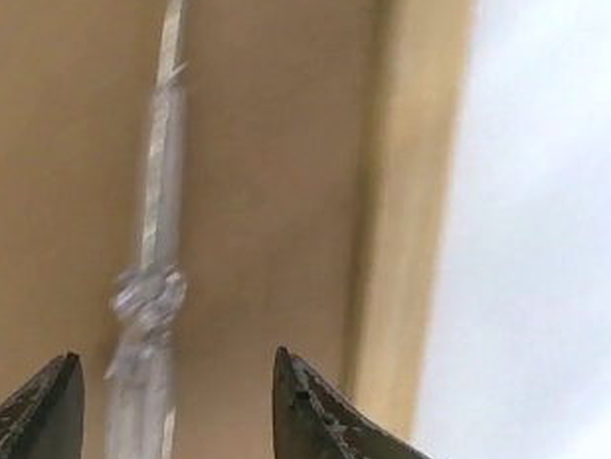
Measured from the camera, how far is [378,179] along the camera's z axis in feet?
0.577

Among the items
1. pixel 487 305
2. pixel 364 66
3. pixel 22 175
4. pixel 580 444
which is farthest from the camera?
pixel 580 444

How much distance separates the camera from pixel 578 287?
21.1 centimetres

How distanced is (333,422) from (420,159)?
83 mm

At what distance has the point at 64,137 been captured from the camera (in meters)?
0.148

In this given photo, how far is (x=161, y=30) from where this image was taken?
0.150 m

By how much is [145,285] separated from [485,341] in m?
0.092

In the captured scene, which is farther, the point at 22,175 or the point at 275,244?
the point at 275,244

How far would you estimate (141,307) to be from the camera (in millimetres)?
163

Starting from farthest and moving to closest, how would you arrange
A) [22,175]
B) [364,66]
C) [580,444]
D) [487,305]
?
[580,444] → [487,305] → [364,66] → [22,175]

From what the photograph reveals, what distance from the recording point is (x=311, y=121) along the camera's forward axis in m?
0.167

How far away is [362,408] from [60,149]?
0.314 ft

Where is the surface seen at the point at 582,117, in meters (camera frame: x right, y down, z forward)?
(0.065, -0.026, 0.196)

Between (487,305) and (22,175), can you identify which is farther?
(487,305)

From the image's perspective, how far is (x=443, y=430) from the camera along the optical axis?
208 millimetres

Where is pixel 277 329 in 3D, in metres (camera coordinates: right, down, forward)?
(-0.007, 0.023, 0.177)

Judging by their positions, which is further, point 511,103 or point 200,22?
point 511,103

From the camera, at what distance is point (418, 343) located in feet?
0.633

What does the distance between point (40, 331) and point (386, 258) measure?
79 mm

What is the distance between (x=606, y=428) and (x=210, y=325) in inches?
4.97

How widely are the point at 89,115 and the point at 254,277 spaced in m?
0.050

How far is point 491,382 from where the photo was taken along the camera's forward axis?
0.688 feet

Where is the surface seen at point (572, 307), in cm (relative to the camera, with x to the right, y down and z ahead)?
(6.9, 2.1, 21.2)
